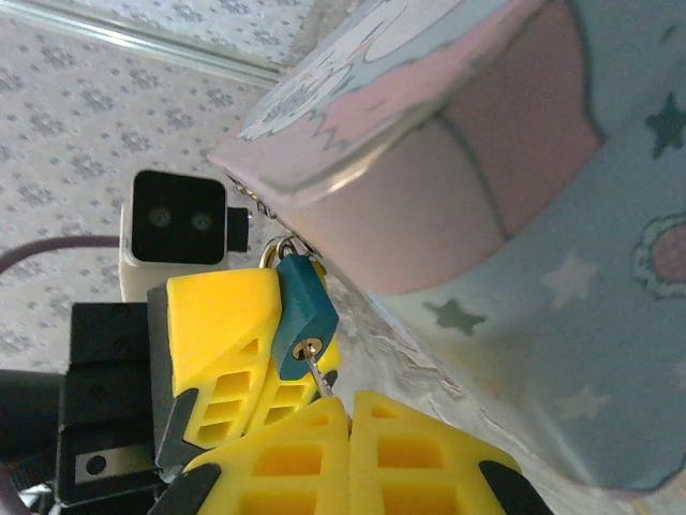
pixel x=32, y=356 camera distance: 630 millimetres
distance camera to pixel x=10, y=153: 638 millimetres
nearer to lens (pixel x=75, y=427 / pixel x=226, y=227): Pixel x=75, y=427
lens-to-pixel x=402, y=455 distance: 72 millimetres
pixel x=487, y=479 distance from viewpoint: 59 millimetres
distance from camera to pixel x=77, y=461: 129 millimetres
